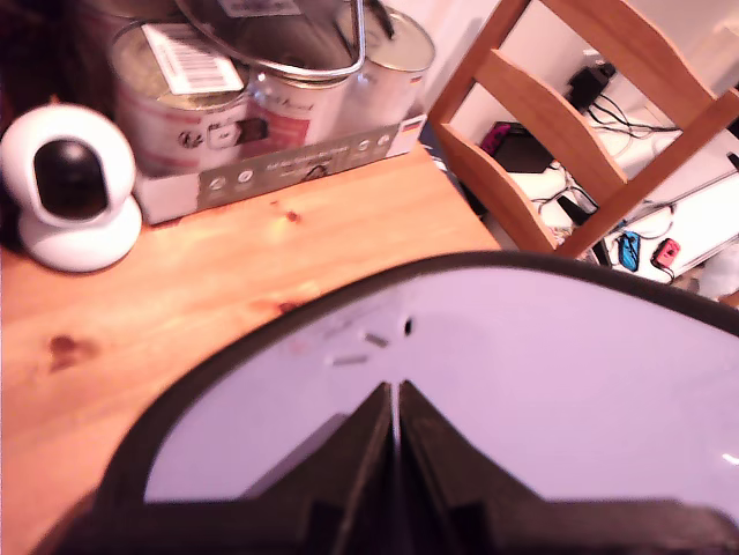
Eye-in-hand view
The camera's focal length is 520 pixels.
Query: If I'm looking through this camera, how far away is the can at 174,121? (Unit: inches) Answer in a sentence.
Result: The can at 174,121 has a depth from the camera of 15 in.
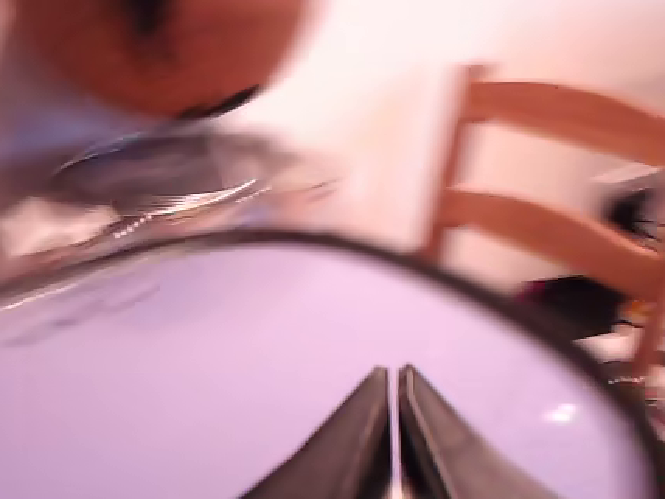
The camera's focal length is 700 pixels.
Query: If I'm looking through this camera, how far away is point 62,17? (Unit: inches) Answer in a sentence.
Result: Point 62,17 has a depth from the camera of 19 in.
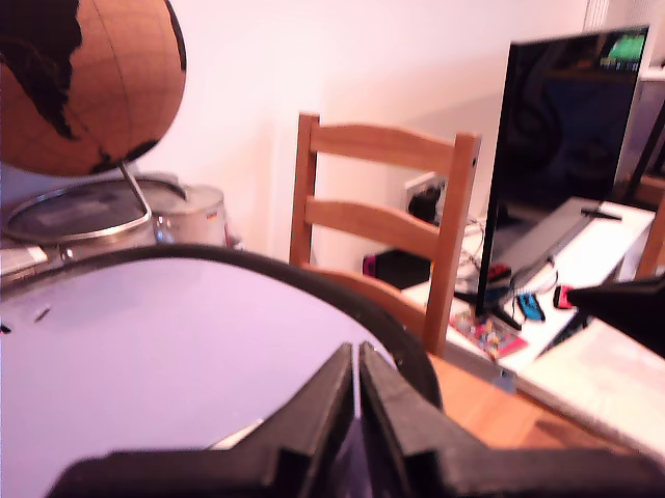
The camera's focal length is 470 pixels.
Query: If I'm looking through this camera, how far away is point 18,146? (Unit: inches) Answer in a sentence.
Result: Point 18,146 has a depth from the camera of 17 in.
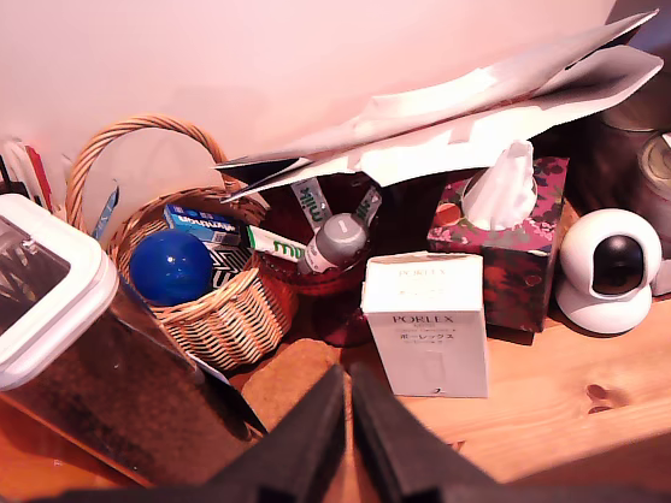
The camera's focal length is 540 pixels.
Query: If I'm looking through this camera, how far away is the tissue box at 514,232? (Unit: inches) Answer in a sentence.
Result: The tissue box at 514,232 has a depth from the camera of 18 in.
